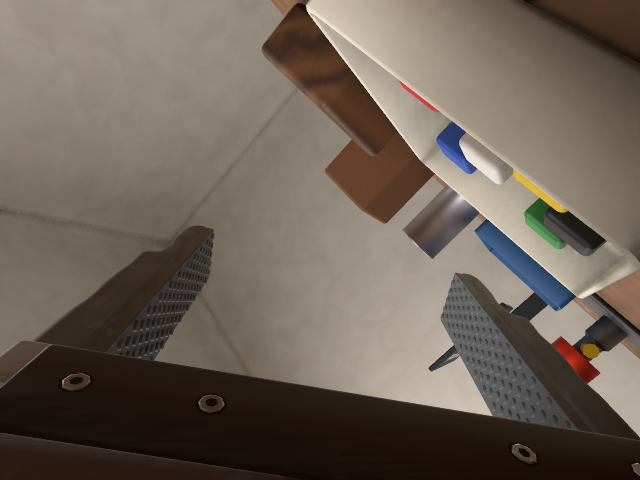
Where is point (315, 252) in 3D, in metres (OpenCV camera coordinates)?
(-0.055, 0.152, 5.089)

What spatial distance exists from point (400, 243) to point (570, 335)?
1.802 m

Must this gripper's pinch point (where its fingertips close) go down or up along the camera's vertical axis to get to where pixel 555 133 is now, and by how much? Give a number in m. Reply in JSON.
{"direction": "up", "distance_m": 0.043}

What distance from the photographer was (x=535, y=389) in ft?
0.369

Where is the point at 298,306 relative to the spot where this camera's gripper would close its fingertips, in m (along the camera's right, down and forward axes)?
(-0.265, 0.789, 4.888)

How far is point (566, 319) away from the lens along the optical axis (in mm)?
3779

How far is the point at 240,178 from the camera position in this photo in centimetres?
583.6

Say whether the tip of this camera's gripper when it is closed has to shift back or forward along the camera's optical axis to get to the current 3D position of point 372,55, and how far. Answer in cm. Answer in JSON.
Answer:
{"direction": "back", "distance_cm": 4.8}

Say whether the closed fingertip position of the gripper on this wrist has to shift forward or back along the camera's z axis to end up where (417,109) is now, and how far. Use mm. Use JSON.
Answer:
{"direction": "forward", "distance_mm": 70}

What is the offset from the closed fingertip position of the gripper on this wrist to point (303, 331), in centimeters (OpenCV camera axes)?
(-20.1, 107.3, 480.0)

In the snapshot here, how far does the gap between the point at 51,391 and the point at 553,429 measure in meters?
0.083

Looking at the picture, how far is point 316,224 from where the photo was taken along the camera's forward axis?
5.148 metres

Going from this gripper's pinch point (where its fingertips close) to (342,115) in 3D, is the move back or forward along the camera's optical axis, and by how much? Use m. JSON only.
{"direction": "forward", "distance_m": 0.191}

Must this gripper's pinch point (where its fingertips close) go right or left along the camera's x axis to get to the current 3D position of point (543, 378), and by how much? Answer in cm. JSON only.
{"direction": "right", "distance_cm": 5.5}

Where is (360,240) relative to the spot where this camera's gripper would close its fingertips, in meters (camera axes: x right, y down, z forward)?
(0.463, -0.010, 4.656)

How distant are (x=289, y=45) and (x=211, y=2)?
4.485m

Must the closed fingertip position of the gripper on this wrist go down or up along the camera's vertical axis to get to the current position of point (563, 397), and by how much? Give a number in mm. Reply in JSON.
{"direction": "down", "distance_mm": 24}

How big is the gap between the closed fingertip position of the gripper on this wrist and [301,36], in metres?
0.279

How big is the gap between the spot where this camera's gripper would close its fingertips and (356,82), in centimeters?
22.8

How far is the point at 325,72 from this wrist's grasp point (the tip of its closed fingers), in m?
0.237
